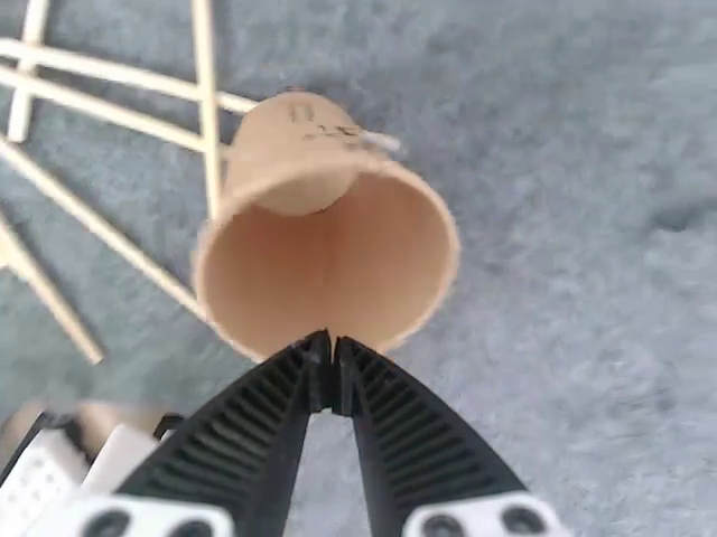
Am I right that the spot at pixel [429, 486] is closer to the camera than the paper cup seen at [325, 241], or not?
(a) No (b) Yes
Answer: b
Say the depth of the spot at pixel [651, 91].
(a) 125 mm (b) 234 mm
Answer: b
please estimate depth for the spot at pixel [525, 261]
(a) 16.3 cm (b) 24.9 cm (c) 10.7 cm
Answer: b
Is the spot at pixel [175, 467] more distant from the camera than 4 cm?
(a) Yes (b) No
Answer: a
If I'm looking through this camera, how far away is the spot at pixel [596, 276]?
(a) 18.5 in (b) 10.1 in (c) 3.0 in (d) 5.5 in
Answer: b
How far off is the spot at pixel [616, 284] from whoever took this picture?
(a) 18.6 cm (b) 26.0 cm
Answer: b
